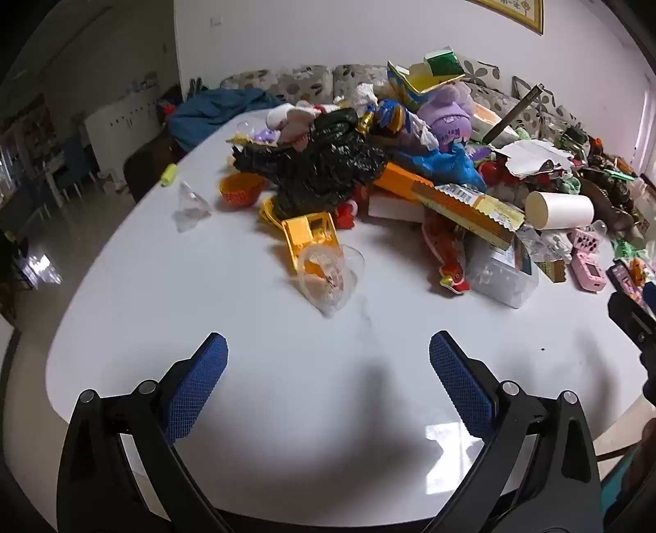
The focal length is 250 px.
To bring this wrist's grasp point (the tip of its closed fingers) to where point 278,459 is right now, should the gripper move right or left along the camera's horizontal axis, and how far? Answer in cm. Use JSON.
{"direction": "left", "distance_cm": 2.8}

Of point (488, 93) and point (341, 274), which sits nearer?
point (341, 274)

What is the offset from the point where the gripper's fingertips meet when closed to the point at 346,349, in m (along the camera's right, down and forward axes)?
(0.011, 0.016, 0.025)

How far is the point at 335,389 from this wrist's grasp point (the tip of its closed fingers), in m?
0.037

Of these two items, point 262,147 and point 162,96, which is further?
point 162,96

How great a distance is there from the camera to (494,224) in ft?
0.466

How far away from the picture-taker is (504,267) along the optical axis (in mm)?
161

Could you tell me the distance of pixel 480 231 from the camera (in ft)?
0.507

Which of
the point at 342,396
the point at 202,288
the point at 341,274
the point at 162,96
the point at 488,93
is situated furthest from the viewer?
the point at 162,96

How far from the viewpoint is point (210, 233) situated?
0.778 feet

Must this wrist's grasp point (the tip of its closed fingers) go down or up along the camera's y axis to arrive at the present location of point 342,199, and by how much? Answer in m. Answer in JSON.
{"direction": "up", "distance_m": 0.090}

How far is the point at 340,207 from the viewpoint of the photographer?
0.227 m

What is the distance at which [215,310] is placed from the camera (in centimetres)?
17.5

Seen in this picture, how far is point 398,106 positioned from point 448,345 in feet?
0.663

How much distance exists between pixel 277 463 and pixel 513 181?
33.8cm

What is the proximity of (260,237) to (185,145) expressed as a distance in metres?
1.120

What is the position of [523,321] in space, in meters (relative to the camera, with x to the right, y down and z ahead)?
(0.159, 0.043, 0.160)

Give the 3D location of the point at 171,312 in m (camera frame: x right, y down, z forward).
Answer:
(-0.125, 0.035, 0.173)

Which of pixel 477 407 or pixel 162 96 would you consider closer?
pixel 477 407

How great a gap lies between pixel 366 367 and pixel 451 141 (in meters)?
0.224

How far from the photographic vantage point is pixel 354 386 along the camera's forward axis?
139 mm

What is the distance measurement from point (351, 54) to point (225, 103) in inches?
34.90

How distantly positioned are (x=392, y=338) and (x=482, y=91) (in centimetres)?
191.2

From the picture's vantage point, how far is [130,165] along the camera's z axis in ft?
3.345

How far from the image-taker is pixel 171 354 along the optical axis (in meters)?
0.149

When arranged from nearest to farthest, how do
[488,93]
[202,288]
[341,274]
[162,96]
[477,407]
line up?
[477,407] → [341,274] → [202,288] → [488,93] → [162,96]

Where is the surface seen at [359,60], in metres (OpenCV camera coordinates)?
(0.203, -1.368, 1.246)
